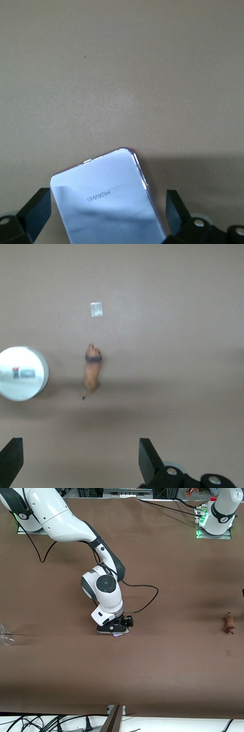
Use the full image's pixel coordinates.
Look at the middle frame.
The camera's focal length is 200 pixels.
The separation between the fingertips and the lion seen at 92,371 measures 246 mm.
